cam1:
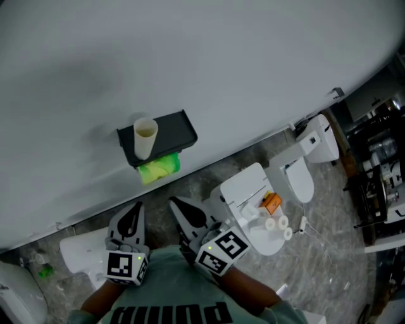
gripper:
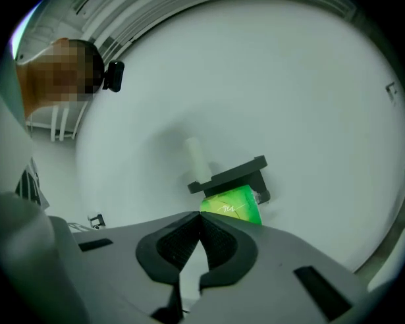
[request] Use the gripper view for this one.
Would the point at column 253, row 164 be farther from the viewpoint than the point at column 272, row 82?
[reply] No.
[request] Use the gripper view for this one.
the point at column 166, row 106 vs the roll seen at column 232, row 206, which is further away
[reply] point at column 166, row 106
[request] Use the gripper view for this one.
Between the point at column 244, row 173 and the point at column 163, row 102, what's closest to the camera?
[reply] point at column 244, row 173
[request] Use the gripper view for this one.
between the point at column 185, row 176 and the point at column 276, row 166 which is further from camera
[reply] point at column 185, row 176
